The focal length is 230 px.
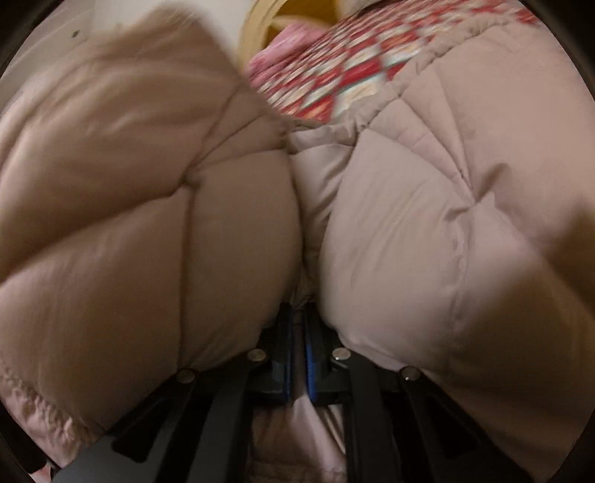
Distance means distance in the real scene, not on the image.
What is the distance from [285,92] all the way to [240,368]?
0.674 m

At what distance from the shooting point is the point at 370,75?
251 mm

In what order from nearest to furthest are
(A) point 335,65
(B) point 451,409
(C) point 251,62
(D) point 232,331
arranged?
(B) point 451,409
(D) point 232,331
(A) point 335,65
(C) point 251,62

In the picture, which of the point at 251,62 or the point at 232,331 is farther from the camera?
the point at 251,62

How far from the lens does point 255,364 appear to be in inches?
2.88

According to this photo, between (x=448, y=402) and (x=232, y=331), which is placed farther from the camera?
(x=232, y=331)

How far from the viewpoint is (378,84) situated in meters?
0.229

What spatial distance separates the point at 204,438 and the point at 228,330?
0.046 m

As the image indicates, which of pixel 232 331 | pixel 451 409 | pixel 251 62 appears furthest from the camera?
pixel 251 62

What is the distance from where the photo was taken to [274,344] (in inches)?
3.35

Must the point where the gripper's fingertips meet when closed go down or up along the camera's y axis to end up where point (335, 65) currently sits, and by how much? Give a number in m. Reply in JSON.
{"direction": "up", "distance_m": 0.455}

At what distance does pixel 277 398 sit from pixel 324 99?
1.314 feet

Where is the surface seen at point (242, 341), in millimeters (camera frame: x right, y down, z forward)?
(-20, 36, 86)

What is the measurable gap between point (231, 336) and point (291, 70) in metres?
0.943

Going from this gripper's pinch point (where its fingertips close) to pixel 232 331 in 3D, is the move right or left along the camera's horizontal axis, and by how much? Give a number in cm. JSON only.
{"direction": "left", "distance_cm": 2.5}

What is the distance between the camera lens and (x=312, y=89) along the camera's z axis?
1.237 feet

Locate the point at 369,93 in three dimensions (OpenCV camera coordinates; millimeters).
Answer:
(103, -214, 234)

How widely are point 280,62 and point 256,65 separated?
0.163 metres

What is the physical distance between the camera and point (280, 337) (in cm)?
8.9

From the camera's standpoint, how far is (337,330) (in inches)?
3.66

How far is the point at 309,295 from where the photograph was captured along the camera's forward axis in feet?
0.372

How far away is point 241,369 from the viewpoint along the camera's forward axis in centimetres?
7.1

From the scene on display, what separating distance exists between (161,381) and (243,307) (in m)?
0.045

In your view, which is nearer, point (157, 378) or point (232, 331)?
point (157, 378)

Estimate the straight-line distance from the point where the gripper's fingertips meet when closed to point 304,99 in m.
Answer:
0.433

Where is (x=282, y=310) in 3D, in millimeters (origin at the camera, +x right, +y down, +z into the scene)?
(-5, 26, 102)

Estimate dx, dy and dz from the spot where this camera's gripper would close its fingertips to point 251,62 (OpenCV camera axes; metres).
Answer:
(-0.233, -1.126, 0.812)
